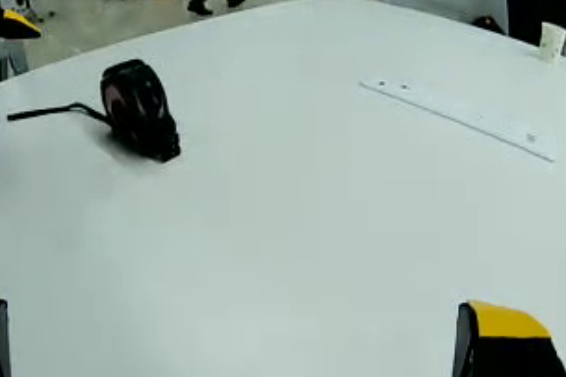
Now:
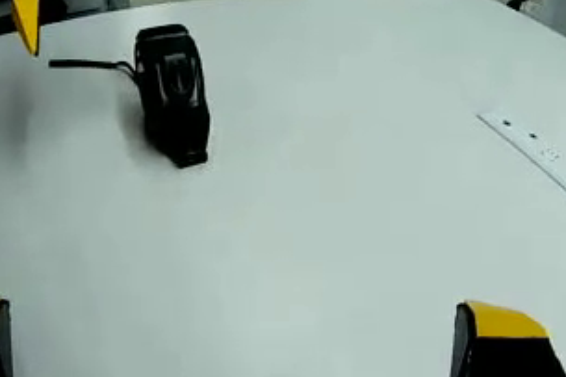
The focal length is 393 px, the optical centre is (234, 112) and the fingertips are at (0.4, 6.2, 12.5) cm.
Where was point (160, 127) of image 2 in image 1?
[142, 136]
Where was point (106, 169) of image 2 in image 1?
[106, 179]
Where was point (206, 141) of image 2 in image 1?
[178, 139]
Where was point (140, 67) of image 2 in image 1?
[116, 96]
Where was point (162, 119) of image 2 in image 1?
[143, 130]
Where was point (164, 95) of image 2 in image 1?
[143, 111]
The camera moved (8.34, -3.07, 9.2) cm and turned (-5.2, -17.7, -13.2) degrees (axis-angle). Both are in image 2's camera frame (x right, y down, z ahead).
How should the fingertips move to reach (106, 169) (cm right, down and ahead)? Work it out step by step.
Match in image 1: (106, 179)
Lens distortion: small
With the camera's turn undone = (106, 179) rotated by (5.2, 17.7, 13.2) degrees = (224, 125)
Shift in x = 224 - 106 = 118 px
Pixels from centre = 224 - 234 = -10 px
Depth = (focal length * move right - pixels from centre * move ahead) / shift = (393 * 8.34 - (-10) * 9.2) / 118 = (3277.62 - (-92)) / 118 = 3369.62 / 118 = 28.6 cm
Right of the camera: about -9.7 cm
Down from the camera: about 4.4 cm
From the fingertips = (right, down, depth) - fingertips = (-9.7, 4.4, 28.6) - (0.4, 6.2, 12.5) = (-10.1, -1.8, 16.1) cm
Between the fingers? no
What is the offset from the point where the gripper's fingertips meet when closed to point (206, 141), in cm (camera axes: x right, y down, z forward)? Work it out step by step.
Match in image 1: (178, 139)
Lens distortion: small
With the camera's turn undone = (178, 139) rotated by (5.2, 17.7, 13.2) degrees = (299, 104)
Shift in x = 299 - 206 = 93 px
Pixels from centre = 299 - 234 = 65 px
Depth = (focal length * move right - pixels from centre * move ahead) / shift = (393 * 8.34 - 65 * 9.2) / 93 = (3277.62 - 598) / 93 = 2679.62 / 93 = 28.8 cm
Right of the camera = (x - centre x) * depth / focal length = (206 - 234) * 28.8 / 393 = -2.1 cm
Down from the camera = (y - centre y) * depth / focal length = (141 - 112) * 28.8 / 393 = 2.1 cm
From the fingertips = (right, down, depth) - fingertips = (-2.1, 2.1, 28.8) - (0.4, 6.2, 12.5) = (-2.5, -4.1, 16.3) cm
Between the fingers? no
